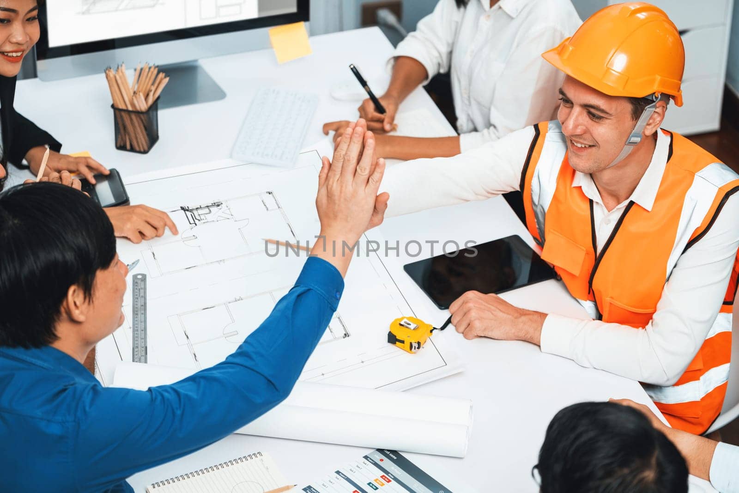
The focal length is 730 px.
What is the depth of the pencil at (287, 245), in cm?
139.5
